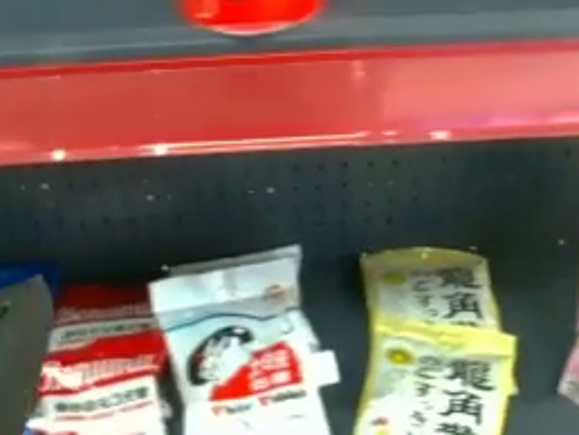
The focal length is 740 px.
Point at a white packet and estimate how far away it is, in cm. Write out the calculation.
Position in the image: (254, 368)
Endpoints: (181, 390), (333, 363)
Apparent span = sqrt((333 - 181)^2 + (390 - 363)^2) = 154 px
True span ≈ 14.2 cm
Distance from the camera = focal length * true span / apparent span = 740 * 14.2 / 154 = 68.2 cm
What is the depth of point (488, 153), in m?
0.727
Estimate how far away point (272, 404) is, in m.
0.655
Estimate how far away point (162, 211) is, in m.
0.753
